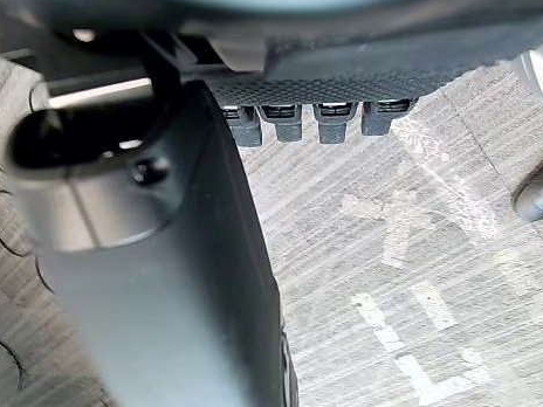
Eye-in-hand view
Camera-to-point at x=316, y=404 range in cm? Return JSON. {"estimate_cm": 82.8}
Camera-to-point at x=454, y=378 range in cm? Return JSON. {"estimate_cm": 68.6}
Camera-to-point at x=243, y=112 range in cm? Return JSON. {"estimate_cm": 12.0}
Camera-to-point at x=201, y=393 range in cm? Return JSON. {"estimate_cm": 6.4}
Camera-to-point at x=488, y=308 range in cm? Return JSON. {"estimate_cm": 61.5}
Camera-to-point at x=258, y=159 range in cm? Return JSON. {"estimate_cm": 66.2}
